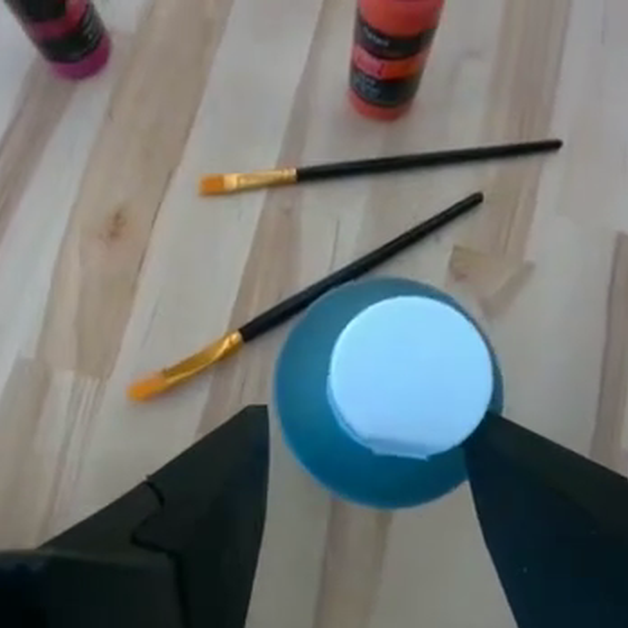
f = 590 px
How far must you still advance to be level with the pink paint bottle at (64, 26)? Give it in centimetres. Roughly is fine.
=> roughly 19 centimetres
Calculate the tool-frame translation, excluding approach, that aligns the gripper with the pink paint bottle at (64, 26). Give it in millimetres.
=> left: 120 millimetres; up: 94 millimetres
